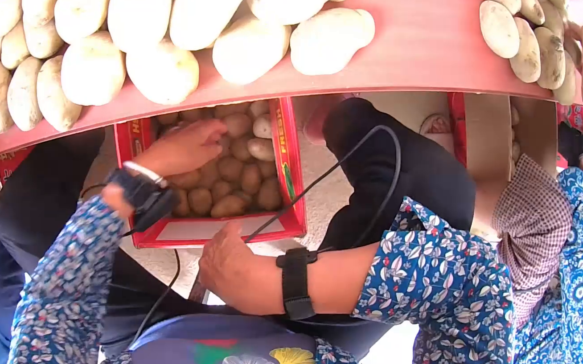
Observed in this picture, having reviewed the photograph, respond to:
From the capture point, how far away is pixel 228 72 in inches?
7.94

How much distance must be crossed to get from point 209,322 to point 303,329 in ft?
0.384

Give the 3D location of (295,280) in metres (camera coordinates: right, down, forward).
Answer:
(0.005, 0.080, 0.214)

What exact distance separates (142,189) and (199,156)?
0.278ft

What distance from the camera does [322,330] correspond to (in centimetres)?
29.7

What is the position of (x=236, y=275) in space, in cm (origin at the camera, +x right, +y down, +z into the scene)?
(-4.6, 8.3, 22.9)

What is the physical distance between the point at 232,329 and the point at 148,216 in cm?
17.4

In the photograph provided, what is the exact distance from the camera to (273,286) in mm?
213

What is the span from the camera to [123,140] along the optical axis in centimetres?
36.4

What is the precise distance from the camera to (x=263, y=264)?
227mm

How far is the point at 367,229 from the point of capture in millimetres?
270

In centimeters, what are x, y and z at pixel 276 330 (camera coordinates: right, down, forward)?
(-1.1, 17.3, 28.7)

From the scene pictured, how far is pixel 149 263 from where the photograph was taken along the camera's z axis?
0.707 metres

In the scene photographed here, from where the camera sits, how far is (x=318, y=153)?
2.124 ft

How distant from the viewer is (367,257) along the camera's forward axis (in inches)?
8.10
